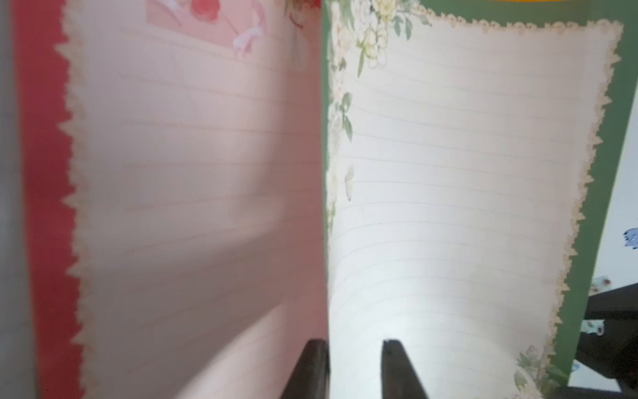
**Question:** I want to know how far the green-bordered sheet @ (455, 181) is from the camera. (Unit: inches) Just the number.
**Answer:** 5.2

**Question:** Which is further into the scene, the red-bordered sheet @ (191, 181) or point (338, 345)?
**Answer:** point (338, 345)

**Question:** Need to know if point (621, 328) is further from the camera than point (229, 387). (Y/N)
**Answer:** Y

**Question:** checking depth order, point (205, 96) or point (471, 199) nearer the camera?
**Answer:** point (205, 96)

**Question:** distance camera point (336, 110)
(Unit: inches) Just the number.
**Answer:** 4.0

**Question:** Depth estimate for point (81, 97), please. (Unit: inches) Just the number.
**Answer:** 2.7

